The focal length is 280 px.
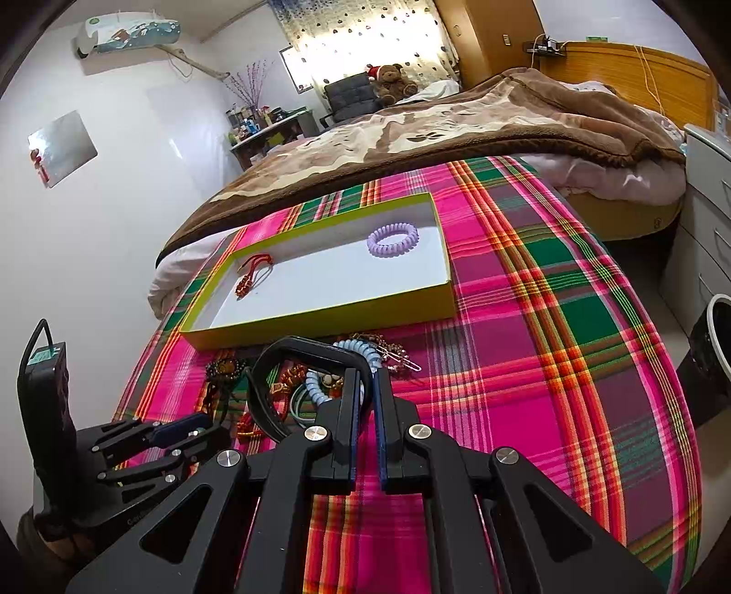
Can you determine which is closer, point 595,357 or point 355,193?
point 595,357

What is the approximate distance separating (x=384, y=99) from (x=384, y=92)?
0.078 meters

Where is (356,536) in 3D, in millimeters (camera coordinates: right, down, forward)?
(-4, 121, 112)

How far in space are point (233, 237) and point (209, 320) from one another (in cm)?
26.2

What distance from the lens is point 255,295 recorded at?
0.312m

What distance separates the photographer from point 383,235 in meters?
0.298

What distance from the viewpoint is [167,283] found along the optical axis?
2.312ft

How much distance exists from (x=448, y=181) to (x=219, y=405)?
14.96 inches

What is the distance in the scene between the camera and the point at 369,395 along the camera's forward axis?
120 millimetres

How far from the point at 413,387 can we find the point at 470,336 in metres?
0.052

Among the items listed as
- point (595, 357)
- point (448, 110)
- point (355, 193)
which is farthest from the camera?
point (448, 110)

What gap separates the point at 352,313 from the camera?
202 millimetres

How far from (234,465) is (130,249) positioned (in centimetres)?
171.3

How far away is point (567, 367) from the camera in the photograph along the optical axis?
0.136 meters

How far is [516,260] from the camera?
0.686ft

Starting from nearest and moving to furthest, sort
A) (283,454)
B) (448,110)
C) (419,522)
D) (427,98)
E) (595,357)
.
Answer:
(283,454), (419,522), (595,357), (448,110), (427,98)

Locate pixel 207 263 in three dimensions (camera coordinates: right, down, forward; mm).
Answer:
(-292, -81, 466)

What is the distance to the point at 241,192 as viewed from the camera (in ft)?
2.826

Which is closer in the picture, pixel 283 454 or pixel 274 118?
pixel 283 454

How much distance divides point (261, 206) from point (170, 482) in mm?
651

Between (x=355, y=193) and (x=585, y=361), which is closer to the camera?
(x=585, y=361)

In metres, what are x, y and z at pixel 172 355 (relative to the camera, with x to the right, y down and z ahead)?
(-0.244, 0.062, 0.295)

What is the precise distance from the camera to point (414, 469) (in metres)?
0.067
